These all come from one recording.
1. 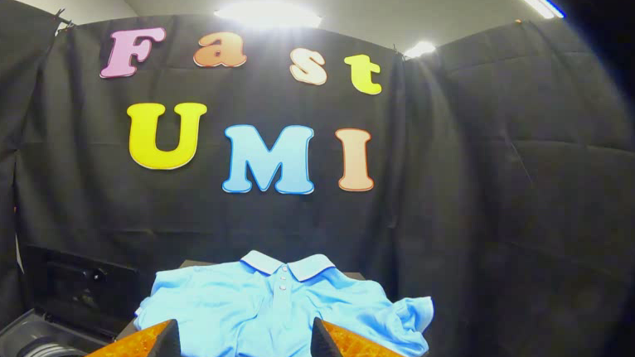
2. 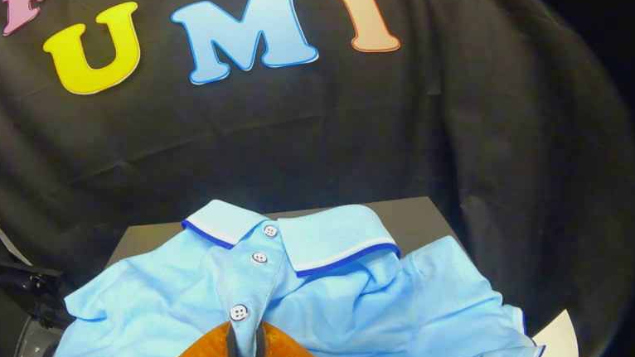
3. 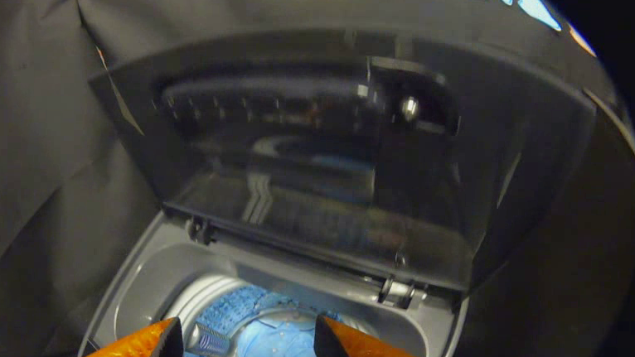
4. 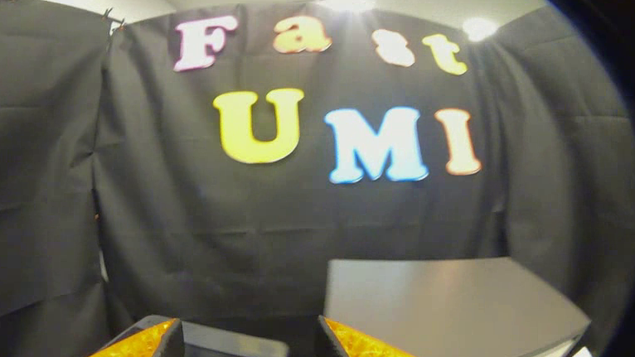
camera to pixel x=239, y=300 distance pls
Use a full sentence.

From the lens, pixel x=239, y=300 is about 0.898 meters away.

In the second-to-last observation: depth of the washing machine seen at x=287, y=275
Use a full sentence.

The image puts the washing machine seen at x=287, y=275 at a depth of 0.268 meters.

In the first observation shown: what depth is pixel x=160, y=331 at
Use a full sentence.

Seen from the camera, pixel x=160, y=331 lies at a depth of 0.099 meters.

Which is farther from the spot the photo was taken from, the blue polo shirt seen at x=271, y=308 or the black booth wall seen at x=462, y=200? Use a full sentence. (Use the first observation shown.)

Comparing the blue polo shirt seen at x=271, y=308 with the black booth wall seen at x=462, y=200, the object at greater depth is the black booth wall.

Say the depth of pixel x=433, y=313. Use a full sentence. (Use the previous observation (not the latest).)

The estimated depth of pixel x=433, y=313 from the camera is 0.214 meters.

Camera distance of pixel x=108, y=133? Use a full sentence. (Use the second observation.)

The distance between the lens and pixel x=108, y=133 is 0.633 meters.

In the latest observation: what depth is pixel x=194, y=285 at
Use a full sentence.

The camera is separated from pixel x=194, y=285 by 0.861 meters.

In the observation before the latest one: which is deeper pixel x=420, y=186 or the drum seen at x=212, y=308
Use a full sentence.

Of pixel x=420, y=186 and the drum seen at x=212, y=308, the one sitting further away is the drum seen at x=212, y=308.

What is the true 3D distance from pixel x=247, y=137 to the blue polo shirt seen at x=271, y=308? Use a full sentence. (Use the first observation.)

Going straight from pixel x=247, y=137 to the blue polo shirt seen at x=271, y=308 covers 0.865 meters.

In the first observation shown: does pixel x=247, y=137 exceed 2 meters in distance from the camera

no

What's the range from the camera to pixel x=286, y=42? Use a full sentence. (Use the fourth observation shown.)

The estimated depth of pixel x=286, y=42 from the camera is 1.011 meters.

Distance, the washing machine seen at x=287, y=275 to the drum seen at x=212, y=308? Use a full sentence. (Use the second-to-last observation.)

The 3D distance between the washing machine seen at x=287, y=275 and the drum seen at x=212, y=308 comes to 0.159 meters.

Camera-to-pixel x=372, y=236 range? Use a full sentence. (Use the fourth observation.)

The distance from the camera to pixel x=372, y=236 is 0.985 meters.

